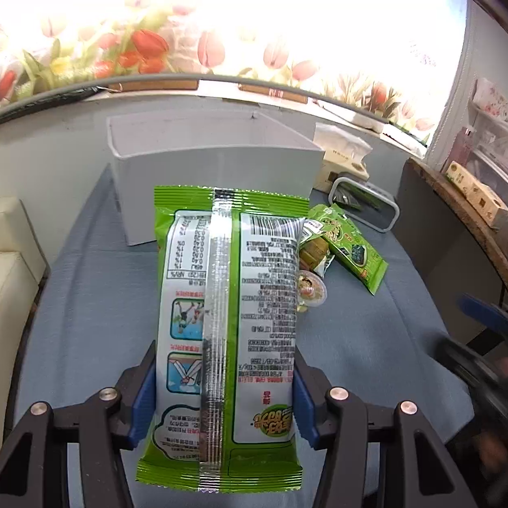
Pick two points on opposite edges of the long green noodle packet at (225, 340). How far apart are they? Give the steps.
Real size ≈ 5.5 cm
Endpoints: (157, 336), (294, 345)
Size in pixels = √((294 - 157)² + (345 - 336)²) = 137 px
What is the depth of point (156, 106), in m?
0.461
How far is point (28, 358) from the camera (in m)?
0.186
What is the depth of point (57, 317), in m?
0.219
